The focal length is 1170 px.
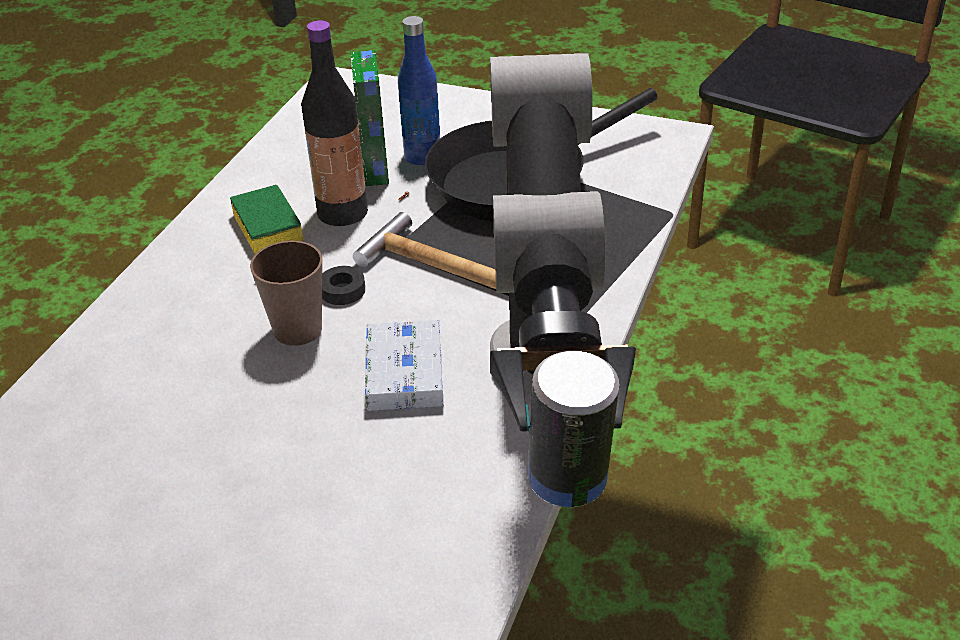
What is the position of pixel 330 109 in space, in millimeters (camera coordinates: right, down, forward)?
(-205, -289, 1605)

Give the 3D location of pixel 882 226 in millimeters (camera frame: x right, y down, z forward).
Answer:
(1062, -247, 3087)

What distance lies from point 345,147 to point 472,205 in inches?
7.87

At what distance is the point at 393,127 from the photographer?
6.360 ft

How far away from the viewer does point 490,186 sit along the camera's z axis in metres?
1.787

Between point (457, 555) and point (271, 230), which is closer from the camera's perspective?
point (457, 555)

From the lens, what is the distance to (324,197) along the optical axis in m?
1.699

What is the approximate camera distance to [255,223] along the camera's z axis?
5.516 ft

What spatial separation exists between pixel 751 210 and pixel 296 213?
1736 mm

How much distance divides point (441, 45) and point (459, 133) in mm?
2213

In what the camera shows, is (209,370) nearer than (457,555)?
No

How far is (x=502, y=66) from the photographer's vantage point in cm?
116.0

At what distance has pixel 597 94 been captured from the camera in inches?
144.46

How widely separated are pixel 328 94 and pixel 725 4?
9.391 feet

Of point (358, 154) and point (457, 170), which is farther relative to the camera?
point (457, 170)

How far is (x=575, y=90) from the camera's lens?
115.2cm

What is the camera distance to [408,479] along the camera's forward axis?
1.339 metres
